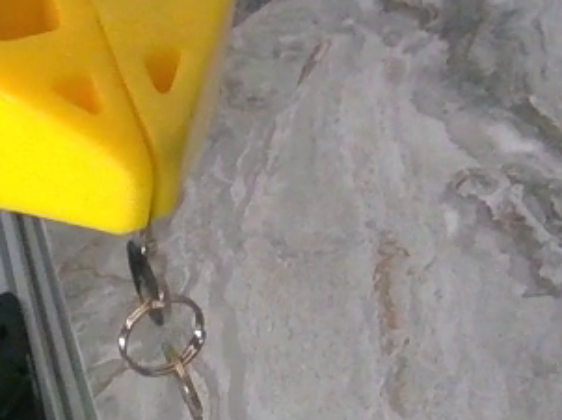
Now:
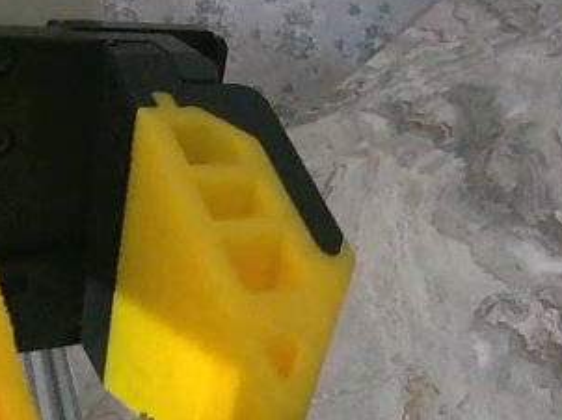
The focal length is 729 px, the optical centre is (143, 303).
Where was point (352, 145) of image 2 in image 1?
[338, 22]
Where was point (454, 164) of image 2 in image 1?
[438, 46]
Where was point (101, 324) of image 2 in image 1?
moved
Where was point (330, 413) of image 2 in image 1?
[304, 271]
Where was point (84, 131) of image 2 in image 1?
moved
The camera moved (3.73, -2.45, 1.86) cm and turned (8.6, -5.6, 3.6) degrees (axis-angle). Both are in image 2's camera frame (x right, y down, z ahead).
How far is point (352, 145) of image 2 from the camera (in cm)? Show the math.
Match in image 1: (338, 22)
Lens distortion: small
Corrected for the turn = (338, 22) rotated by (-8.6, 5.6, -3.6) degrees = (391, 122)
Shift in x = 391 - 352 = 39 px
Pixels from centre = 391 - 143 = 248 px
Depth = (focal length * move right - pixels from centre * move ahead) / shift = (729 * 3.73 - 248 * 1.86) / 39 = (2719.17 - 461.28) / 39 = 2257.89 / 39 = 57.9 cm
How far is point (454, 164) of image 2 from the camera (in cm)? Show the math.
Match in image 1: (438, 46)
Lens distortion: small
Corrected for the turn = (438, 46) rotated by (-8.6, 5.6, -3.6) degrees = (496, 135)
Shift in x = 496 - 454 = 42 px
Pixels from centre = 496 - 143 = 353 px
Depth = (focal length * move right - pixels from centre * move ahead) / shift = (729 * 3.73 - 353 * 1.86) / 42 = (2719.17 - 656.58) / 42 = 2062.59 / 42 = 49.1 cm
